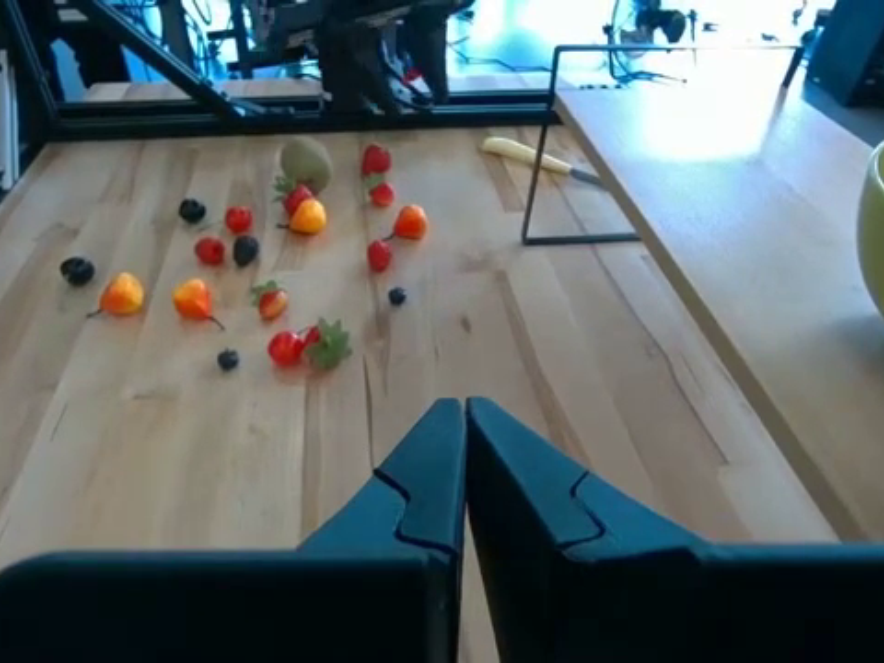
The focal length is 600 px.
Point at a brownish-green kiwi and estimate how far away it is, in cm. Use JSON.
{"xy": [304, 162], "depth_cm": 61.0}
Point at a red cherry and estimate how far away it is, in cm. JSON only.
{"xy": [378, 249], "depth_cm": 53.0}
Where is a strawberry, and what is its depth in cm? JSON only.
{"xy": [374, 164], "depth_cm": 64.4}
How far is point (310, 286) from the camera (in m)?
0.515
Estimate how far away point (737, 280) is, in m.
0.293
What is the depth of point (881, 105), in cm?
297.9
